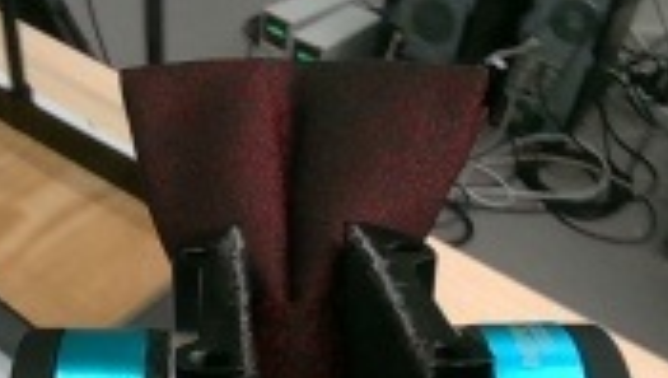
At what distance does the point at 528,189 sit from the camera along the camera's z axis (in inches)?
65.08

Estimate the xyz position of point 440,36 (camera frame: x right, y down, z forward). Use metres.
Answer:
(0.182, -0.268, 1.552)

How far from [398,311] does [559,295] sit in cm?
140.2

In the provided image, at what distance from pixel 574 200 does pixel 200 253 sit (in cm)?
160.3

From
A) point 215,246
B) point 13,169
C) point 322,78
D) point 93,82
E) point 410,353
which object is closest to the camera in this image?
point 410,353

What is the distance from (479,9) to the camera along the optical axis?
1.534 metres

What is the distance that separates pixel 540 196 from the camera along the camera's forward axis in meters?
1.616

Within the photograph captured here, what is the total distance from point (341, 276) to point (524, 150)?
1.679m

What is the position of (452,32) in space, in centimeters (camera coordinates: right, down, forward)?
(20.0, -27.2, 154.0)

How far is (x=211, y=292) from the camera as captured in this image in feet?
0.294

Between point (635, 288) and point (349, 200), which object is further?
point (635, 288)

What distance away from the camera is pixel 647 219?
1646mm

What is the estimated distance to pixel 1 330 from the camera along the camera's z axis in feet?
0.958

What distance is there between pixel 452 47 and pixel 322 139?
146.9 centimetres

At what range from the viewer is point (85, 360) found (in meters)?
0.080

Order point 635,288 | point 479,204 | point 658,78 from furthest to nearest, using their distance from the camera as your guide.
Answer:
point 658,78, point 479,204, point 635,288

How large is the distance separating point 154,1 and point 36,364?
0.841 feet

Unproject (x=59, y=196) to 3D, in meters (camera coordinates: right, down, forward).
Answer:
(-0.125, 0.003, 0.366)

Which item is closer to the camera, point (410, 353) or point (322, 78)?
point (410, 353)

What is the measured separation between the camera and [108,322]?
0.309 meters

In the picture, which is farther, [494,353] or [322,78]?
[322,78]

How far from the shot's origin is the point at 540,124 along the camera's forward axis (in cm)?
176.8

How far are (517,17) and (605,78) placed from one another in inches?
10.70
